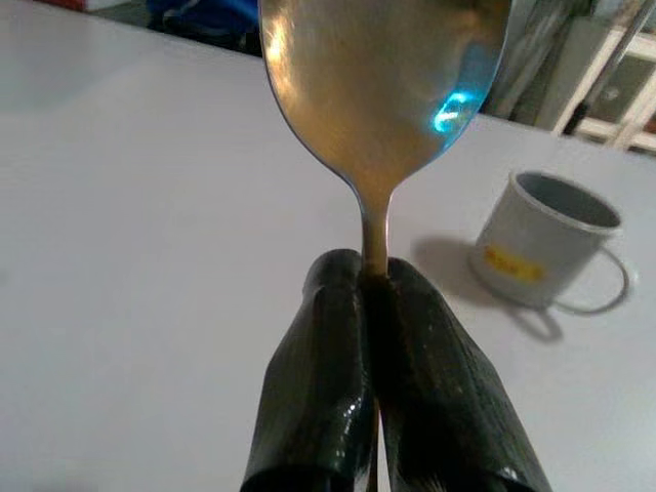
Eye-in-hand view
The depth of the point at x=55, y=382 minus the depth of the point at x=419, y=80 comes out to 3 inches.
From the lens, the point at x=329, y=165 is about 4 inches away.
Of the point at x=319, y=151 and the point at x=398, y=335, the one sitting further away is the point at x=319, y=151.
The point at x=473, y=84 sits 4 inches from the camera.
Along the camera's viewing axis, the point at x=472, y=100 is 4 inches out.
